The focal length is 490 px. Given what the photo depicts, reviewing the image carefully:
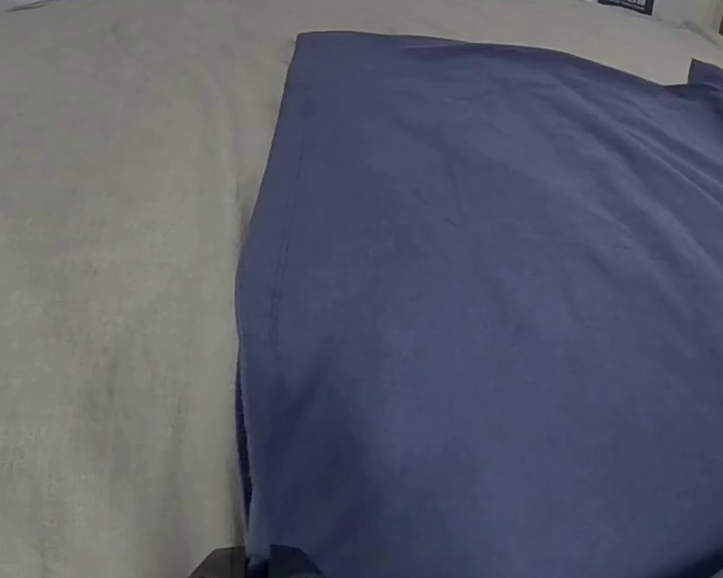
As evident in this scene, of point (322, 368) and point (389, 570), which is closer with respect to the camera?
point (389, 570)

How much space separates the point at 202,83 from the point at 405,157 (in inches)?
7.80

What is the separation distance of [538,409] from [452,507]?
0.177ft

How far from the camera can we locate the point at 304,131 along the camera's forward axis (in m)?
0.307

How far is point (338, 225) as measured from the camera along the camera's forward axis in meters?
0.243

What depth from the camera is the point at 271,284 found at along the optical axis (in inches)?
8.36

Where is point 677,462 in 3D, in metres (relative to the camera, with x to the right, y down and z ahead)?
(0.134, 0.065, 0.171)

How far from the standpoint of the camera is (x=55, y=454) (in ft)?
0.481

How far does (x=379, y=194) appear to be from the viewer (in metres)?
0.264

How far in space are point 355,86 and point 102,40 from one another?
356mm

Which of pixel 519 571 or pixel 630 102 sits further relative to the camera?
pixel 630 102

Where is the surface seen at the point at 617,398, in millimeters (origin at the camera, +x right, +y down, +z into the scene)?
(109, 42, 188)

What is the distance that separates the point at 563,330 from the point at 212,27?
50.5cm

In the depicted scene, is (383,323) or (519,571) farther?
(383,323)

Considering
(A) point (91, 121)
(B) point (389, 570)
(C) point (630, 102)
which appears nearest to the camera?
(B) point (389, 570)

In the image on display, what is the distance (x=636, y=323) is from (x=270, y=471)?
0.597 feet

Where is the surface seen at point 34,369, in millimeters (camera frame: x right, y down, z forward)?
(-135, 32, 171)

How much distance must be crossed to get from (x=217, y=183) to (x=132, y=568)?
208mm

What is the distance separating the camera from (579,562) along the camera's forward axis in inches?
5.56

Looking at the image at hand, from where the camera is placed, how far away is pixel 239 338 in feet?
0.630

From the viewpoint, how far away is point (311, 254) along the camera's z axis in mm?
227

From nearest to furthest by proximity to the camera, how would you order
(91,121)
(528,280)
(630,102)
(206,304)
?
(206,304)
(528,280)
(91,121)
(630,102)

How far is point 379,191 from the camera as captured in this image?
10.44 inches
